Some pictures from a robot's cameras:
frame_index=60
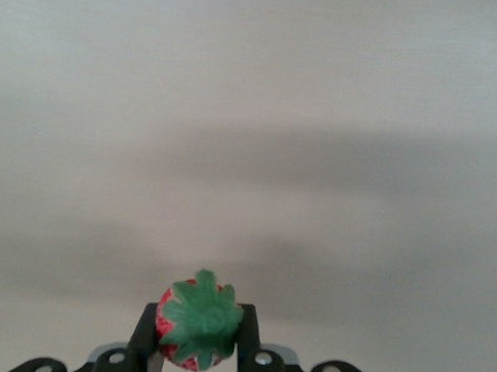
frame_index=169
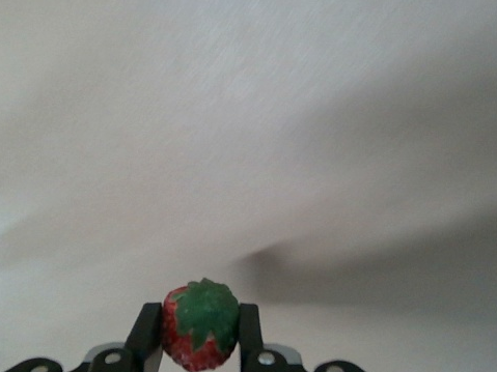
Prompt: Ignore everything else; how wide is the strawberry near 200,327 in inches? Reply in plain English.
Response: roughly 1.1 inches

